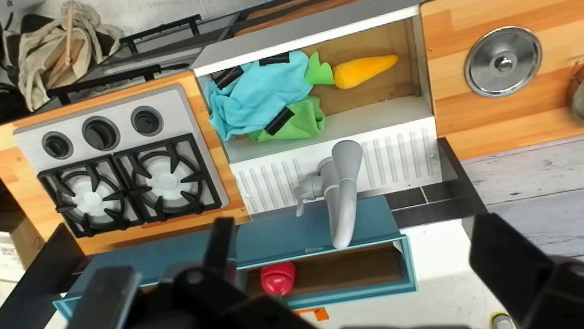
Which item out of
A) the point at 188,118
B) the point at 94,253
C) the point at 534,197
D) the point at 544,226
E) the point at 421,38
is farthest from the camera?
the point at 94,253

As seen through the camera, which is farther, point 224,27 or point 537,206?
point 224,27

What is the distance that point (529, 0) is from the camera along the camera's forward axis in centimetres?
57.2

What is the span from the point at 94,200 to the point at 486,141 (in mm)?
642

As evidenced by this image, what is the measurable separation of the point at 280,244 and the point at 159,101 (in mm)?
282

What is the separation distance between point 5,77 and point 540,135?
4.562 feet

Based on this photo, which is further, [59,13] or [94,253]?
[59,13]

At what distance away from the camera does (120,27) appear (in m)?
1.19

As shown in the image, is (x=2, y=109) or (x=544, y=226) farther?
(x=2, y=109)

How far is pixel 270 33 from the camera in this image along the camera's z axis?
704 mm

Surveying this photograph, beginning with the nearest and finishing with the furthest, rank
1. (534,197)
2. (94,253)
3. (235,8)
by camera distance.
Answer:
(534,197) < (94,253) < (235,8)

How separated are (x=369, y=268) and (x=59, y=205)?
1.755ft

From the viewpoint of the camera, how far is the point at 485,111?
2.134 ft

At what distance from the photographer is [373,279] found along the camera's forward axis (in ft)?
1.99

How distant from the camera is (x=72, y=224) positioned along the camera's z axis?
76.9 centimetres

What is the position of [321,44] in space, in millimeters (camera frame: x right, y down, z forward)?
(47, -190, 705)

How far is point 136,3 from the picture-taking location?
1158 millimetres

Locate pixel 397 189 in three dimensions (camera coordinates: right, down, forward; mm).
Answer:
(174, 42, 721)

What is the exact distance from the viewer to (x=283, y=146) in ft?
2.37

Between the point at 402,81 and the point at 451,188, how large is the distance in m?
0.20

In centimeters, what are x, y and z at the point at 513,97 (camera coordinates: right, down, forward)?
(31.7, -9.5, 63.8)

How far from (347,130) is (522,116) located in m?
0.26

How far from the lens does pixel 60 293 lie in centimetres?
75.3
